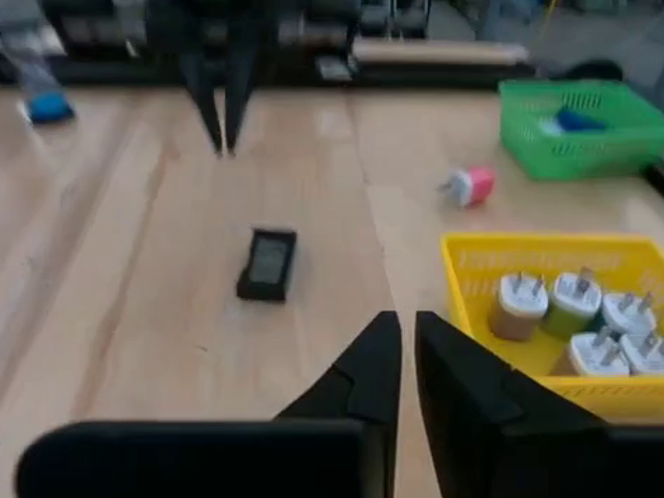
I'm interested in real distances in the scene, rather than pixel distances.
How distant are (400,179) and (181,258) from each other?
0.706 ft

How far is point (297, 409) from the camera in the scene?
62 millimetres

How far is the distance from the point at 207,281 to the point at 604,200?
375mm

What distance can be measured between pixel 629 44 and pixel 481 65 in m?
3.442

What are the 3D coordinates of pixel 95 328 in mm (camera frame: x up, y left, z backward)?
(-51, 153, -303)

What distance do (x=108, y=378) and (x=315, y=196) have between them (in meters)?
0.220

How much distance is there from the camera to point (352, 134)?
1.649ft

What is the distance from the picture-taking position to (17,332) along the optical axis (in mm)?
299

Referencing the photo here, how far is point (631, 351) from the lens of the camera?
0.249m

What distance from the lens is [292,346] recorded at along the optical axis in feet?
0.970

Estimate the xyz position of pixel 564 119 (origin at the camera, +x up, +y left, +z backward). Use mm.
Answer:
(148, -265, -500)

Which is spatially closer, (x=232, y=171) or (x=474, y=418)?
(x=474, y=418)

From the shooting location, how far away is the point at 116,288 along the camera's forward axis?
32.7cm

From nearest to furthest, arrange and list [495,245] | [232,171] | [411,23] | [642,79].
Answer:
[495,245] → [232,171] → [411,23] → [642,79]

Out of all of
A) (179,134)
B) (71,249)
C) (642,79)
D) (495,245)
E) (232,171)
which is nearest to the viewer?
(495,245)

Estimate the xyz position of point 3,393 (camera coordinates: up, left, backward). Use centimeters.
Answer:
(-8.2, 18.6, -26.7)

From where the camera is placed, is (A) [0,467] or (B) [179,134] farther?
(B) [179,134]

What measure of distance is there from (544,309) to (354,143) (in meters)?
0.282

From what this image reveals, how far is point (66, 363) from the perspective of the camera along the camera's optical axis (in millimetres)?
283

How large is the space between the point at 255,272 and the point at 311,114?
27.4 cm

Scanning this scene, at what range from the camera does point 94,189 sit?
41.2 centimetres

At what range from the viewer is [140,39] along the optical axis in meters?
0.279

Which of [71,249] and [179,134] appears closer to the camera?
[71,249]
